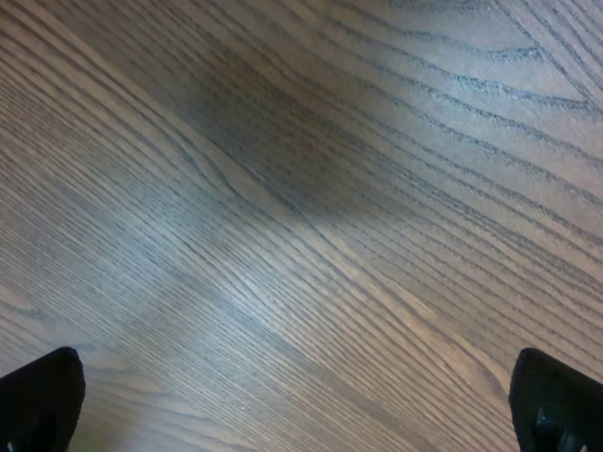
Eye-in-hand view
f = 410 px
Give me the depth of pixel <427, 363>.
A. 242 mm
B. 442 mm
A.
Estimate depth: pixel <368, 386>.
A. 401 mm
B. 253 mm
B.
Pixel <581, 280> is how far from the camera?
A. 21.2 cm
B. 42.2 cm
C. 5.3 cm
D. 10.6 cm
A.
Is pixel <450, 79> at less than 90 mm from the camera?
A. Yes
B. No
B.
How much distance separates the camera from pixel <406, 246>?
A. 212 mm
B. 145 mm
A.
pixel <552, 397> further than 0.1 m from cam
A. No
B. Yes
A.
